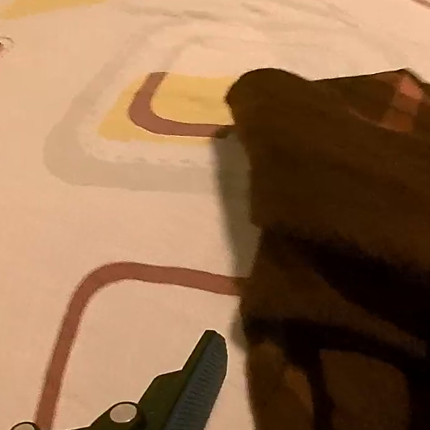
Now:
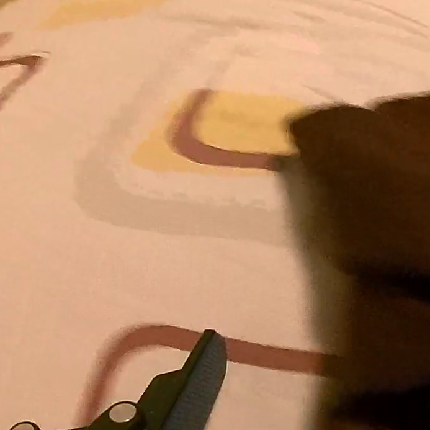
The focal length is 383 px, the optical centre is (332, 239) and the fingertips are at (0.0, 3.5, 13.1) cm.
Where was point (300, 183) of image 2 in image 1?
[240, 146]
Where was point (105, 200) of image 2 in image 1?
[73, 165]
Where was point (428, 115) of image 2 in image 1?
[354, 93]
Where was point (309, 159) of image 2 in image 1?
[246, 125]
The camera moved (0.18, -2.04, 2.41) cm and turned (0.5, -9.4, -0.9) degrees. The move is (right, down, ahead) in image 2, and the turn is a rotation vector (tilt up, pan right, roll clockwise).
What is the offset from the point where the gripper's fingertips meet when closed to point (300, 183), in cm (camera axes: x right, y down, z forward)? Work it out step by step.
Same point in image 1: (240, 146)
Lens distortion: too large to triangulate
Depth: about 17.3 cm
Right of the camera = (x - centre x) * depth / focal length = (300 - 332) * 17.3 / 383 = -1.4 cm
Down from the camera = (y - centre y) * depth / focal length = (183 - 239) * 17.3 / 383 = -2.5 cm
From the fingertips = (right, down, depth) - fingertips = (-1.4, -2.5, 17.3) - (0.0, 3.5, 13.1) = (-1.4, -6.0, 4.2) cm
Between the fingers? no
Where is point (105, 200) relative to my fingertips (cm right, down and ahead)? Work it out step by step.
Same point in image 1: (73, 165)
Lens distortion: too large to triangulate
Depth: about 16.0 cm
Right of the camera: about -10.9 cm
Down from the camera: about -1.9 cm
From the fingertips = (right, down, depth) - fingertips = (-10.9, -1.9, 16.0) - (0.0, 3.5, 13.1) = (-10.9, -5.4, 2.9) cm
Between the fingers? no
